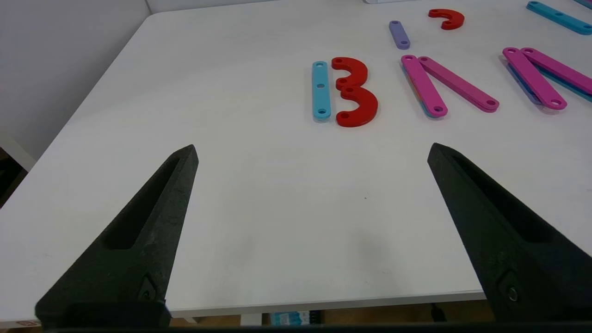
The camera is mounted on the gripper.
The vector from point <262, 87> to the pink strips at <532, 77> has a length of three hundred fifteen millimetres.
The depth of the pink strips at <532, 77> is three hundred thirty-two millimetres.
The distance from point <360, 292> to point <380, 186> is ninety-six millimetres.
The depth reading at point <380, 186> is two hundred sixty-five millimetres.
